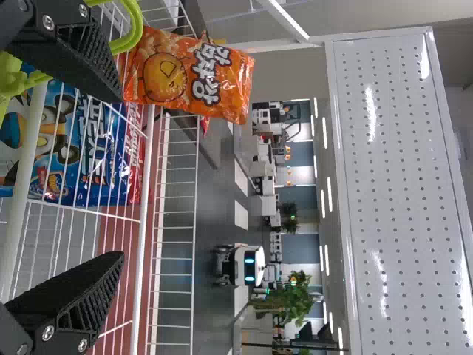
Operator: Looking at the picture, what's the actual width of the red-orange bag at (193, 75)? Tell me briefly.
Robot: Somewhere near 13.0 cm.
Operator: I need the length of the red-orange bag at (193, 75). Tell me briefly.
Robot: Roughly 21.8 cm at its longest.
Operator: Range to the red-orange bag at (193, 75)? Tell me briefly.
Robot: 49.5 cm or so.
